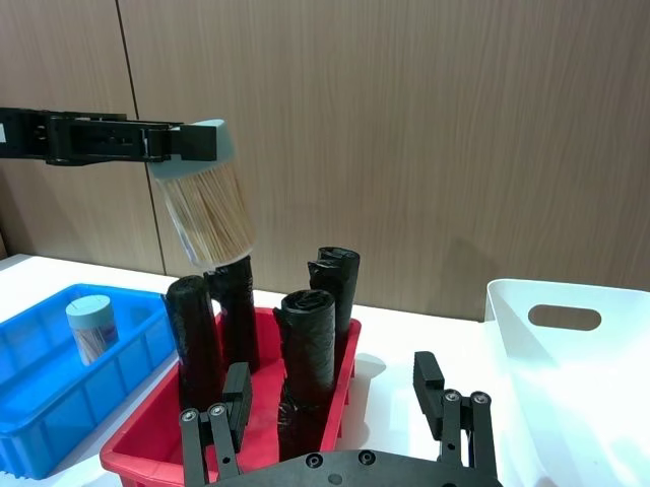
- For this image, determine the depth of the surface at <603, 50>. Roughly is fine.
- 446 mm.
- Which one is more in the foreground, the surface at <283, 19> or the surface at <191, 94>?
- The surface at <283, 19>.
- I'd like the distance from the camera to the surface at <274, 331>. Roughly is fine.
- 515 mm.
- How far does the surface at <256, 60> lie from the point of view of this shot? Roughly is fine.
- 572 mm.
- So how far is the surface at <256, 60> from the surface at <283, 19>? Roughly is fine.
- 67 mm.
- Distance between the surface at <626, 137> and the surface at <367, 143> please
Roughly is fine.
- 312 mm.
